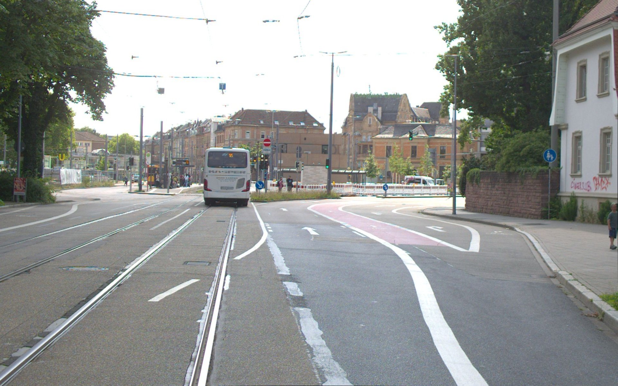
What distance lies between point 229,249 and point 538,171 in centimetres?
3269

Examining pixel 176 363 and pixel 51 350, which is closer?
pixel 176 363

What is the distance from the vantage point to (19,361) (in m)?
9.08

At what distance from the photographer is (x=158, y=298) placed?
44.7ft

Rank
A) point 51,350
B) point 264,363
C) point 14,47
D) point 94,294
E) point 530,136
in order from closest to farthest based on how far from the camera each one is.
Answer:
point 264,363, point 51,350, point 94,294, point 14,47, point 530,136

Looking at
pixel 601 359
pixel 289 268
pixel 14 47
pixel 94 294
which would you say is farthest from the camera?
pixel 14 47

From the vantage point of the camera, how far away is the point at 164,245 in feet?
77.8

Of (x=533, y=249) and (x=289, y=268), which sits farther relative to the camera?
(x=533, y=249)

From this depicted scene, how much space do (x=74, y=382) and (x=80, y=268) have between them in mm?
9491

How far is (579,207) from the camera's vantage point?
1886 inches

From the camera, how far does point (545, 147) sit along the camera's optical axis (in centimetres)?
5514

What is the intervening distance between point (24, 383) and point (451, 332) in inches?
214

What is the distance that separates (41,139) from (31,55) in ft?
48.0

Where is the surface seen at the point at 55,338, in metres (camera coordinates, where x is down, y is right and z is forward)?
(1.40, -2.36, 10.38)

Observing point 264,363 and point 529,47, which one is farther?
point 529,47

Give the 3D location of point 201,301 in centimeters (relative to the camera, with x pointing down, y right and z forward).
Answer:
(136, -129, 1343)

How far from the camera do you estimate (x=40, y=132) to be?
60.4 m

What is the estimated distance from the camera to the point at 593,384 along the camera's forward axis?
9.34m

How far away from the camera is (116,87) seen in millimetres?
61613

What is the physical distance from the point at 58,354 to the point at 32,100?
53.1m

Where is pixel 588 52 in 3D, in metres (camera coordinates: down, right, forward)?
(-5.94, 12.33, 48.25)

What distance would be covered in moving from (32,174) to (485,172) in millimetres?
25891

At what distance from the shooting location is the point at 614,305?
15042mm
